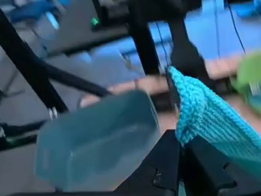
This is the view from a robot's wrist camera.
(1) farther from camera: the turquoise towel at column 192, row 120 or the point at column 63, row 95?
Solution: The point at column 63, row 95
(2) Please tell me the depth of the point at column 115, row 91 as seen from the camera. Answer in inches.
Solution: 32.5 inches
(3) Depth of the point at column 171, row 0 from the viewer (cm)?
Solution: 18.1 centimeters
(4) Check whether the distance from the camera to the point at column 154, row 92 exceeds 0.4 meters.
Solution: Yep
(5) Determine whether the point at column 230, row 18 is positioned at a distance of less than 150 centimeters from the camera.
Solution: Nope
